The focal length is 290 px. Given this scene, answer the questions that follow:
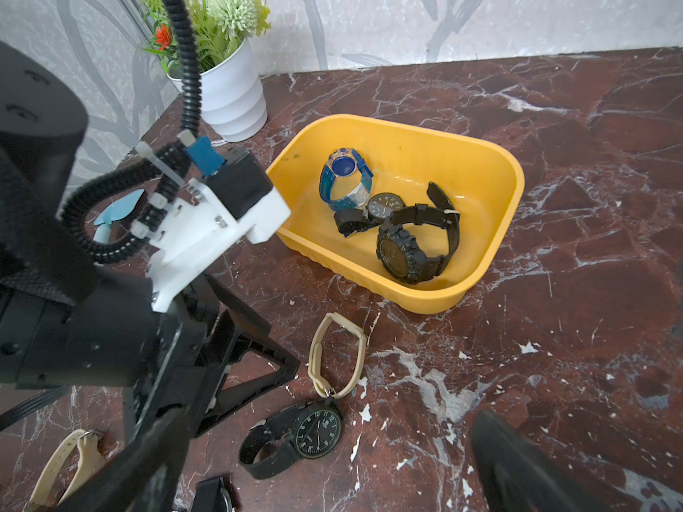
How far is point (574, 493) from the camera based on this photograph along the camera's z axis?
63mm

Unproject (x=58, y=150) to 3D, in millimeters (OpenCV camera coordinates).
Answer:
(-92, -32, 88)

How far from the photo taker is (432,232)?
31.3 cm

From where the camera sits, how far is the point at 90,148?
56.9cm

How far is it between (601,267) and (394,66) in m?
0.405

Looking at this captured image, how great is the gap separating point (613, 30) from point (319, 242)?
47.2 cm

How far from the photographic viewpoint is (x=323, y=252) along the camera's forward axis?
256 mm

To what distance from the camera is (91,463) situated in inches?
10.33

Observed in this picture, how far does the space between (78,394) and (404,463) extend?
362mm

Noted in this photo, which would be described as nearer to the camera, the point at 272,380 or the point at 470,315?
the point at 272,380

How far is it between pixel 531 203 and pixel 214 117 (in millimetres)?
439

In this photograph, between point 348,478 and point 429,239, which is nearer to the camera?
point 348,478

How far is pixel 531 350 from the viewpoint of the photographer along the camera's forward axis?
0.243 metres

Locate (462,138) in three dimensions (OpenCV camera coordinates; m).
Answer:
(0.115, -0.104, 0.283)

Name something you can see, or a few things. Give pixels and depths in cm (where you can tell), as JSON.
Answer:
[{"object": "blue watch", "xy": [343, 179], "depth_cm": 38.0}, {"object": "black watch", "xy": [316, 432], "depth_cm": 22.6}, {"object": "shallow yellow tub", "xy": [499, 212]}]

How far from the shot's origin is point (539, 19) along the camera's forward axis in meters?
0.418

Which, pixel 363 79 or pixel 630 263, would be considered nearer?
pixel 630 263

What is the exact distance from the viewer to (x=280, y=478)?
23.5 centimetres
